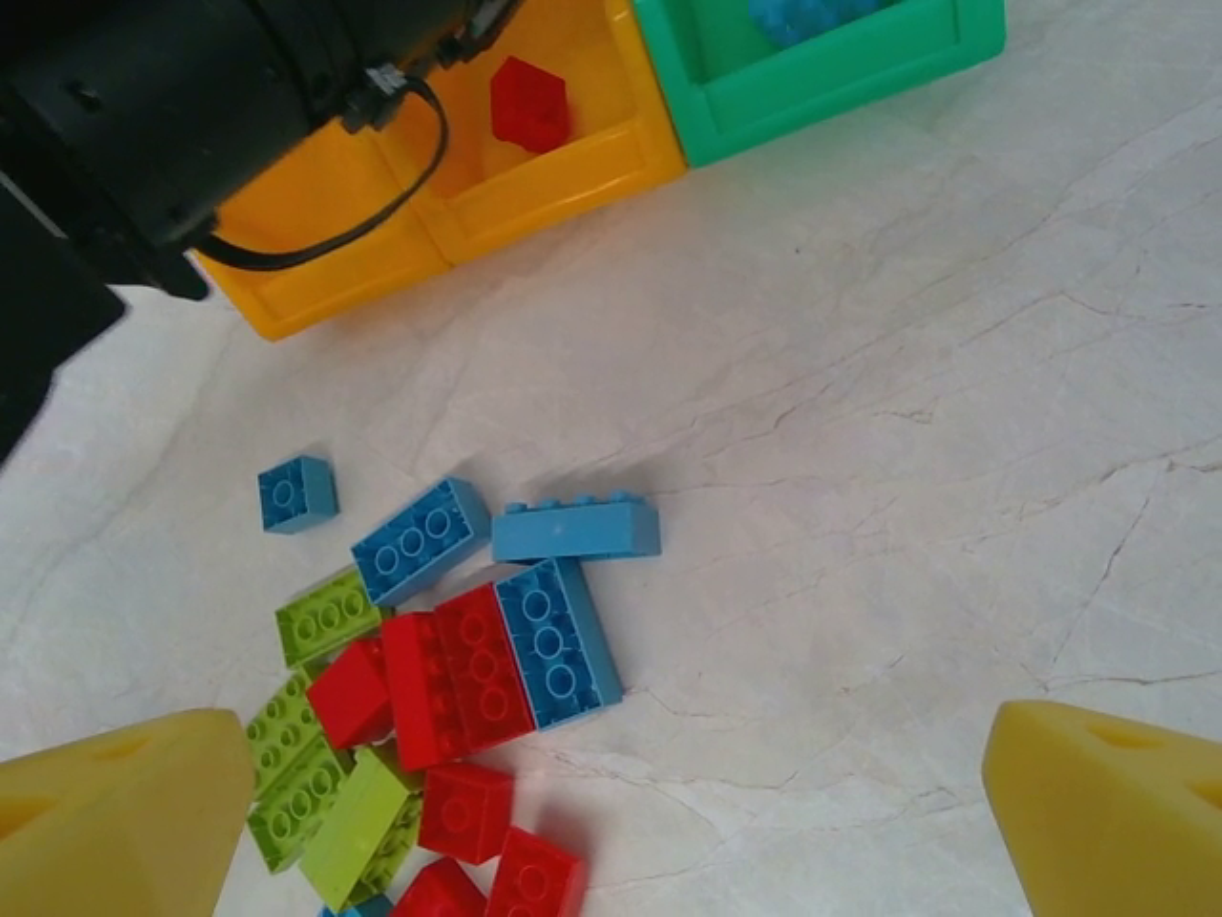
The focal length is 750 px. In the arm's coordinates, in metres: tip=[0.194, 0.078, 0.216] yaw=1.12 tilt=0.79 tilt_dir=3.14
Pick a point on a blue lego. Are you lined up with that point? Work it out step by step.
Blue lego: at (562, 654)
Spot straight below the gripper: (837, 674)
Error right in the picture ≈ -0.103 m
Error up in the picture ≈ 0.007 m
Picture right, in the arm's axes = (cos(yaw), sin(yaw)) = (cos(1.12), sin(1.12)) = (0.436, 0.900)
Picture up, in the arm's axes = (-sin(yaw), cos(yaw)) = (-0.900, 0.436)
Move = error right · picture right + error up · picture up = -0.103 · (0.436, 0.900) + 0.007 · (-0.900, 0.436) = (-0.051, -0.090) m
New position = tip + move = (0.194, 0.078) + (-0.051, -0.090) = (0.143, -0.012) m
Distance to move = √((-0.051)² + (-0.090)²) = 0.103 m
Lined up (within 0.02 m)? 0.103 ≥ 0.02, so no
